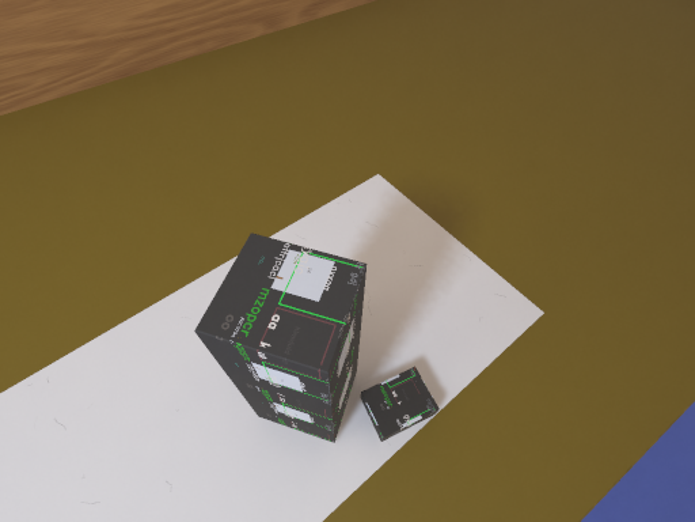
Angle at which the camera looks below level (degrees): 56
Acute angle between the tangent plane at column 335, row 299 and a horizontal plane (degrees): 0
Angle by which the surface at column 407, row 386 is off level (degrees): 0
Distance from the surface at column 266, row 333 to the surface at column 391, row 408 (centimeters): 19.5
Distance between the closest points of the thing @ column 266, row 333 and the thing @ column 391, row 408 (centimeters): 1.1
